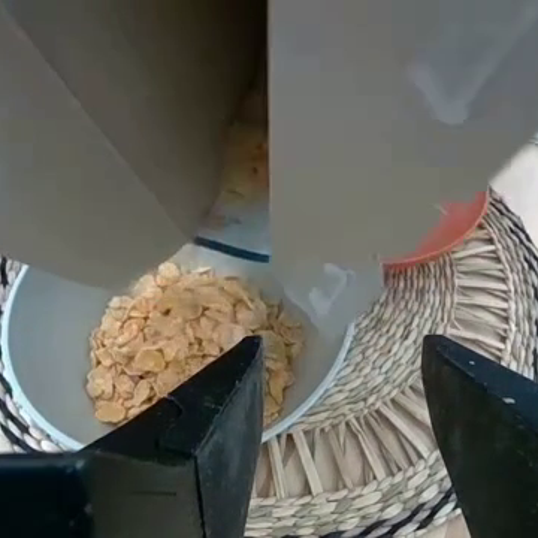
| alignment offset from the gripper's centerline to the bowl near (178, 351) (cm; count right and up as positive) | [-7.4, -7.0] |
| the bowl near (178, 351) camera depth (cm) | 25.3 |
